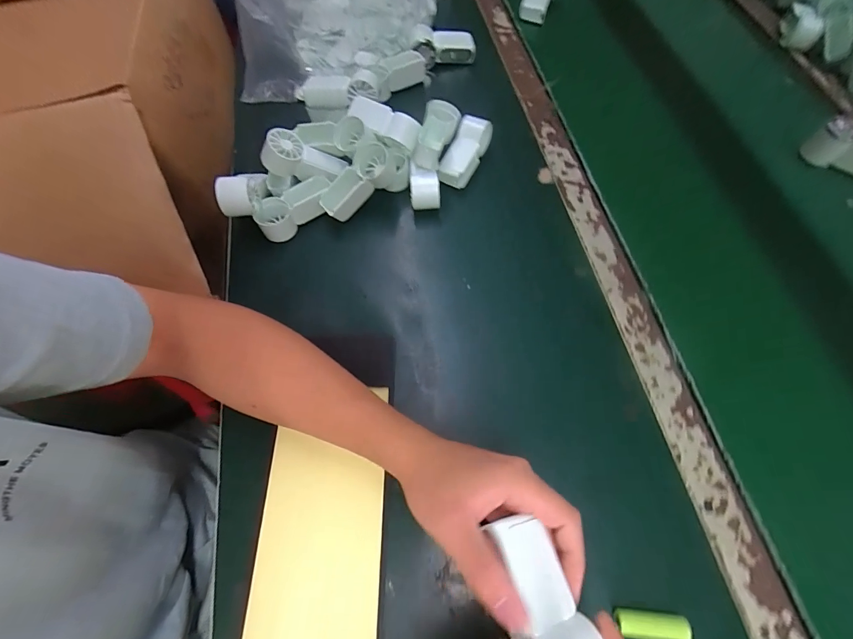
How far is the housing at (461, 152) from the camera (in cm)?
47.9
